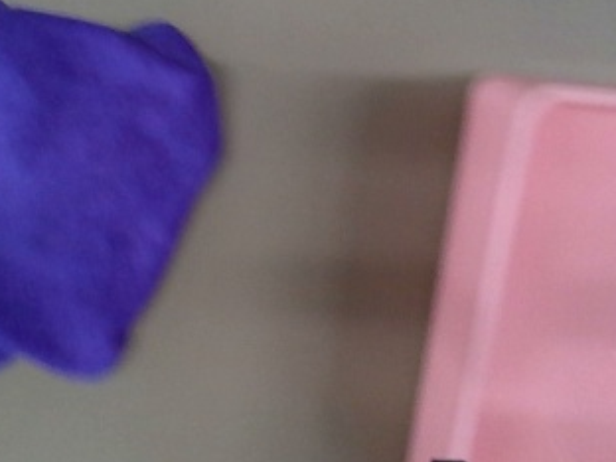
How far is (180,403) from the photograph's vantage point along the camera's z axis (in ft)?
1.447

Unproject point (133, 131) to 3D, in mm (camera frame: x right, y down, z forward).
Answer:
(-87, -50, 373)

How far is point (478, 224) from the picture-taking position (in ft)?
1.134

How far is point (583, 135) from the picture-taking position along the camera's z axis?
15.73 inches

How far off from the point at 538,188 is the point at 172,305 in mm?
205

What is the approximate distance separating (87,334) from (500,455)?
250 mm

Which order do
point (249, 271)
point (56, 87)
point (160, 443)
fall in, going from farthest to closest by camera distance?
point (160, 443) → point (249, 271) → point (56, 87)

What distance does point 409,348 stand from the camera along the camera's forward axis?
1.433 ft

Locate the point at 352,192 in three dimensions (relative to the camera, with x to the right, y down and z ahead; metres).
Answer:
(0.023, -0.021, 0.404)

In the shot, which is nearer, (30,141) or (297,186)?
(30,141)

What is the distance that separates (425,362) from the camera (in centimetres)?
43.7

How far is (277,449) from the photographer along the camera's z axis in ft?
1.493

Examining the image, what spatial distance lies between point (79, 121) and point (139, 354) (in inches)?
5.47

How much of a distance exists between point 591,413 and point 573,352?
0.140 feet

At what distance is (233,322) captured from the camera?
1.397 ft

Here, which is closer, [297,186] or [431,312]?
[297,186]

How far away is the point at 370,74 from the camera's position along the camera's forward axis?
1.256ft

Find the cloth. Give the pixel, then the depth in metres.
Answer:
(24,194), 0.379 metres
